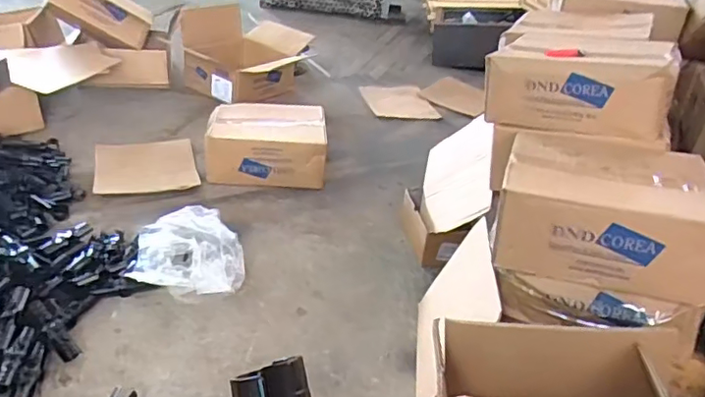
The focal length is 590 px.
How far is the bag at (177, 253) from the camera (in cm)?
124.8
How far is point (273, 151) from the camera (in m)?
1.627
